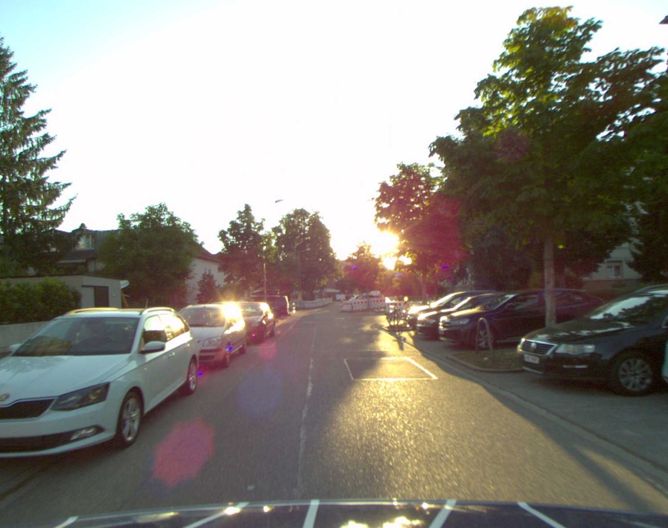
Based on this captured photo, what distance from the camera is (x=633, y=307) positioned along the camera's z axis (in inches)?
269

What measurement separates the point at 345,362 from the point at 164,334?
526 centimetres

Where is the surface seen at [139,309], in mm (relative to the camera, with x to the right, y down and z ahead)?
(-11701, 2738, 23349)

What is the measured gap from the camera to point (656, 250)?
76.9 feet

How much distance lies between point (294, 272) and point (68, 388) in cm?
5490

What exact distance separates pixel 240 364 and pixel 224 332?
1.34 m

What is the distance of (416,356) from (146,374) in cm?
788

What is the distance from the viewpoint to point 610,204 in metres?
7.82

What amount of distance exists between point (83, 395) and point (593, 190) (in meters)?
8.07

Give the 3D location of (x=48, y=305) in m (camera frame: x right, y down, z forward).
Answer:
(-10.61, 1.54, 14.30)

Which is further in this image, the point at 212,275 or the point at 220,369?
the point at 212,275

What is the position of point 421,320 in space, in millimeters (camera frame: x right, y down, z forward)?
(2897, 1949, 13754)

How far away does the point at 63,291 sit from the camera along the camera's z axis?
15.4 m

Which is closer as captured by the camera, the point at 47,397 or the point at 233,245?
the point at 47,397

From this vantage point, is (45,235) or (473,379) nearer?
(473,379)

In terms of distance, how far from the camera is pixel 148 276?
2844 cm

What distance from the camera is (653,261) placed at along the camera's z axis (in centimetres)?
2345

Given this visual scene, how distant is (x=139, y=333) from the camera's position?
511cm

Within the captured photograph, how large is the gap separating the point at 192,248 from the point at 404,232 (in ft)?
72.1

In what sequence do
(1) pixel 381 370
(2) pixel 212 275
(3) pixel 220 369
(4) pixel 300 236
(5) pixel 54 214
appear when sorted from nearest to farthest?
1. (1) pixel 381 370
2. (3) pixel 220 369
3. (5) pixel 54 214
4. (2) pixel 212 275
5. (4) pixel 300 236

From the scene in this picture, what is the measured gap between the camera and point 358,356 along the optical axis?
36.2 ft

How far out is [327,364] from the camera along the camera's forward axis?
9788 mm

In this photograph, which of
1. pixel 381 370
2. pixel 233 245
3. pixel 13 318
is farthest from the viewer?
pixel 233 245
